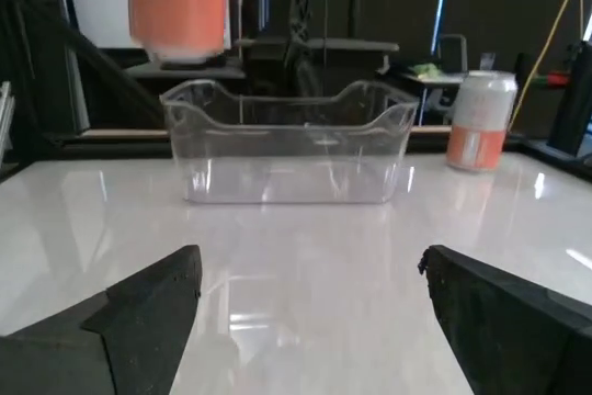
fingertips to the grapefruit can at column 485, row 100:
16.5in
